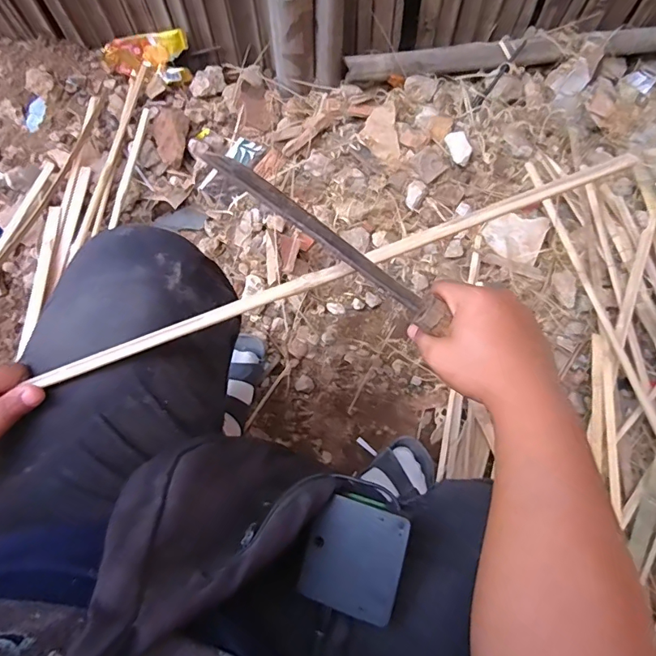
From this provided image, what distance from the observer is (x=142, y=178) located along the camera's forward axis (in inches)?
33.11

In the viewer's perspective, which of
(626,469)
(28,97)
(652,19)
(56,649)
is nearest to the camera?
(56,649)

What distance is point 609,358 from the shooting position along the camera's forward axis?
0.76 m

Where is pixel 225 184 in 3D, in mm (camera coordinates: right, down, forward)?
(-190, -264, 835)

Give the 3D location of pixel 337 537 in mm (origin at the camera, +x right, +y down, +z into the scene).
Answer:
(7, 160, 353)

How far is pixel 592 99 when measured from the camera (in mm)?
915

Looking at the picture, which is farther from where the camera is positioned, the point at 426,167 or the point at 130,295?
the point at 426,167

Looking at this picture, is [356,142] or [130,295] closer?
[130,295]

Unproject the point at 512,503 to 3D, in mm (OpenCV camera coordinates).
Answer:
(122, 116, 305)

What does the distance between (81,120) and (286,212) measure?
0.71m

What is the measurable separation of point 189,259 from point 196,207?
0.48 meters

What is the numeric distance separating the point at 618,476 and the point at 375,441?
38.0 cm

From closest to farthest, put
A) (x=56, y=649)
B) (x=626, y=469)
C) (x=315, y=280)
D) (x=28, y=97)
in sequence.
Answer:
(x=56, y=649)
(x=315, y=280)
(x=626, y=469)
(x=28, y=97)

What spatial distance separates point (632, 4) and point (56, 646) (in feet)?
4.06

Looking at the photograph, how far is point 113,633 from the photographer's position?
0.23 metres

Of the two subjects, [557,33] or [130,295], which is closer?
[130,295]

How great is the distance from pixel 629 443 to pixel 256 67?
956 millimetres

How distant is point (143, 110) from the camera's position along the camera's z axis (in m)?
0.84

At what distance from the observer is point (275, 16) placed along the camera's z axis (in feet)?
2.51

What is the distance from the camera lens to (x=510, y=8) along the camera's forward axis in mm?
838

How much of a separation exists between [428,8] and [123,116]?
58.9cm

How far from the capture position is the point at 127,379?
1.285ft

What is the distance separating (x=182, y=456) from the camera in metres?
0.36
